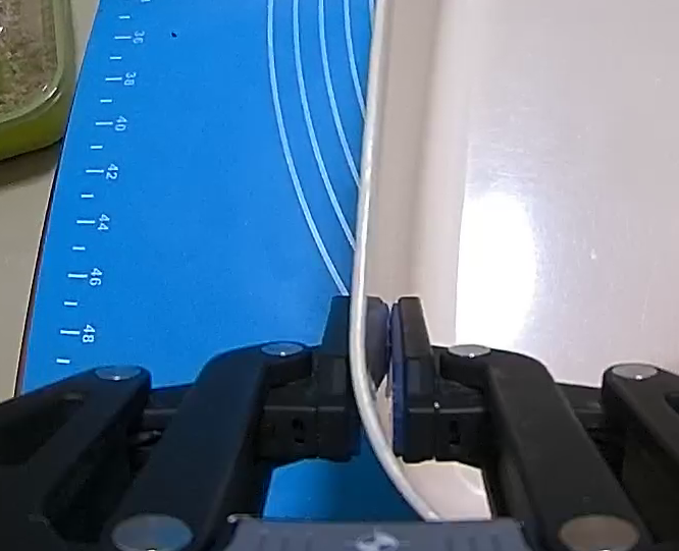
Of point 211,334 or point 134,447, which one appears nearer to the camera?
point 134,447

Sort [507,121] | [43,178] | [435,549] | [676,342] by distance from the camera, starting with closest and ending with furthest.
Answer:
[435,549] < [676,342] < [507,121] < [43,178]

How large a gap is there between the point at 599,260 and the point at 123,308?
15.4 centimetres

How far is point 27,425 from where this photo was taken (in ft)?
0.256

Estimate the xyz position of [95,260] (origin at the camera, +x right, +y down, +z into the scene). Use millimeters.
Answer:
(-82, -3, 247)

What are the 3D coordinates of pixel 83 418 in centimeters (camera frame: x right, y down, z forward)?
(-2.8, 1.6, 8.0)

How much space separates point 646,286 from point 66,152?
0.206m

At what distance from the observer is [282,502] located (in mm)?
215

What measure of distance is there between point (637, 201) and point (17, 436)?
217mm

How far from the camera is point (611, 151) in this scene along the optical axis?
0.249 m

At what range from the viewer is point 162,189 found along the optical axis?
10.05 inches

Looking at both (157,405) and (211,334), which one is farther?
(211,334)

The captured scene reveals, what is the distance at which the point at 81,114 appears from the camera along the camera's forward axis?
0.880ft

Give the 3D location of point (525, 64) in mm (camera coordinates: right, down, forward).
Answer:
(68, -76, 263)

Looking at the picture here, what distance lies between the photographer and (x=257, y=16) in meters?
0.280

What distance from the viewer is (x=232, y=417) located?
8.5 cm

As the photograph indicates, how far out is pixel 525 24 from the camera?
0.270m

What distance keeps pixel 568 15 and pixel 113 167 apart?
180 mm

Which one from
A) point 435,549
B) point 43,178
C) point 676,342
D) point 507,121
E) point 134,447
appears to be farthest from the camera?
point 43,178

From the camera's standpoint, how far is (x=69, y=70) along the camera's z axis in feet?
2.489

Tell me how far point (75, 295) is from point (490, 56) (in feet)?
0.554

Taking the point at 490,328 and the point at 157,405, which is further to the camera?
the point at 490,328

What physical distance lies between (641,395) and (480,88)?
7.62 inches
